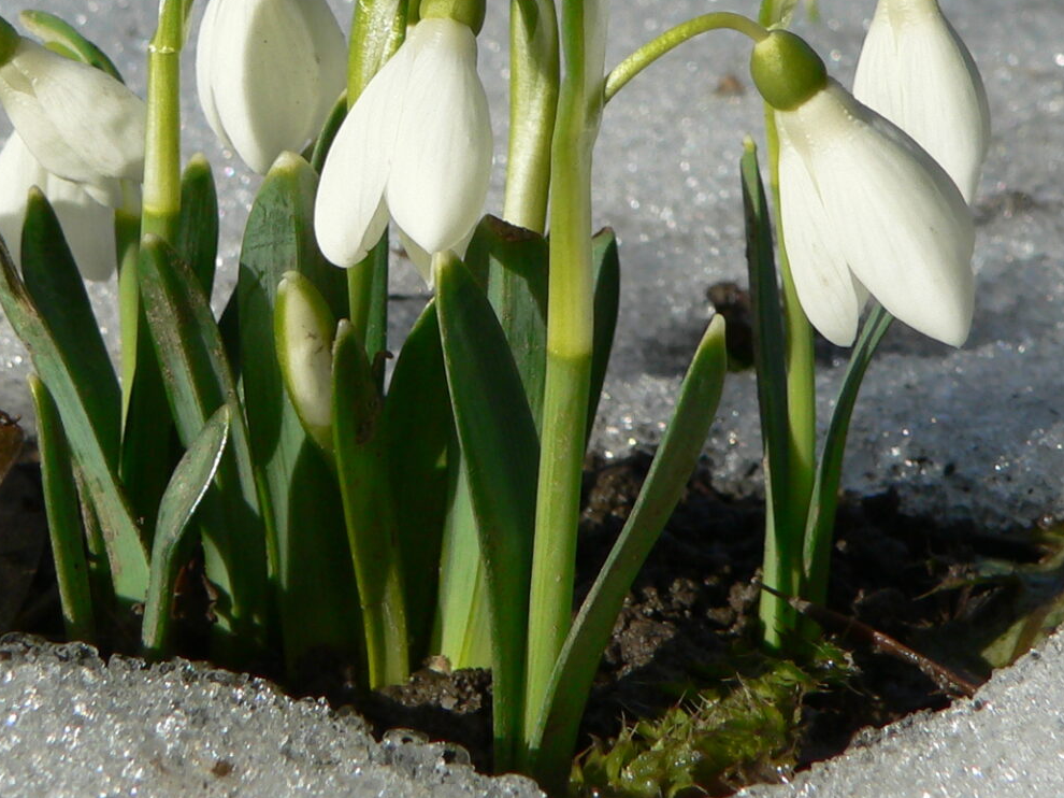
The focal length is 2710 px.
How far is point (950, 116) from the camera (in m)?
0.215
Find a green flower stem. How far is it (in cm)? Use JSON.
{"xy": [802, 439], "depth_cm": 24.0}
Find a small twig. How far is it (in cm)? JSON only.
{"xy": [880, 643], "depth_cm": 25.0}
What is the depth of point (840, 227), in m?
0.199
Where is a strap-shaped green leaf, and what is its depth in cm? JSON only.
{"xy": [492, 482], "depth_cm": 22.0}
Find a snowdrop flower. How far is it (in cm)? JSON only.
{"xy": [863, 205], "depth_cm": 19.7}
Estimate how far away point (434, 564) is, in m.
0.244
